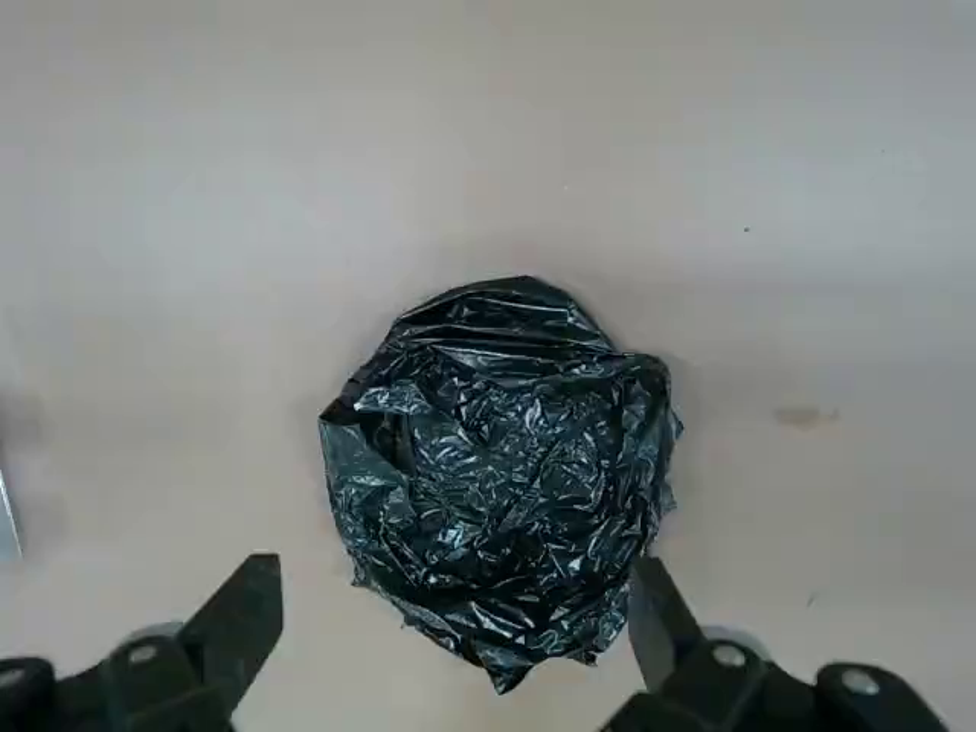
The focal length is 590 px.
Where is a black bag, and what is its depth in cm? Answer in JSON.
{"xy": [499, 446], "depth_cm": 57.1}
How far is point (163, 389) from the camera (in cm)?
57.8
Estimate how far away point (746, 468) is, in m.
0.60
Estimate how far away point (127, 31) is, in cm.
51.2
